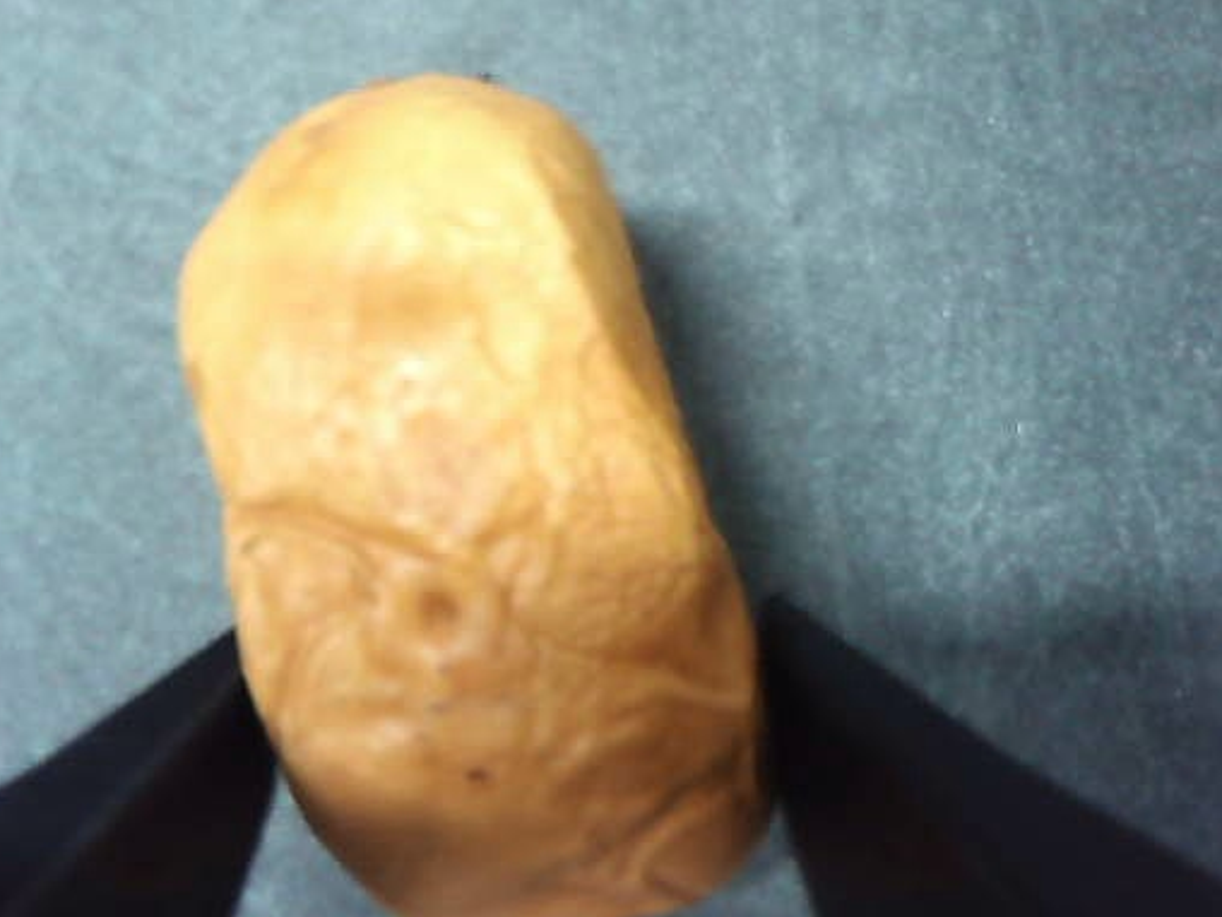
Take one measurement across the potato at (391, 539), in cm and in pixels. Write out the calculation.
True span ≈ 4.5 cm
Edges: (231, 592), (686, 444)
Span in the image = √((686 - 231)² + (592 - 444)²) = 478 px
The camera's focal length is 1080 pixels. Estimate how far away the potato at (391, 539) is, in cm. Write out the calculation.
Distance = focal length · true span / span in the image = 1080 · 4.5 / 478 = 10.2 cm
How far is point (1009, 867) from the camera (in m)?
0.072
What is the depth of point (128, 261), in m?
0.152
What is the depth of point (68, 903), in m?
0.074
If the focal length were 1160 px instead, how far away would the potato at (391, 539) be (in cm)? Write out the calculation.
Distance = focal length · true span / span in the image = 1160 · 4.5 / 478 = 10.9 cm
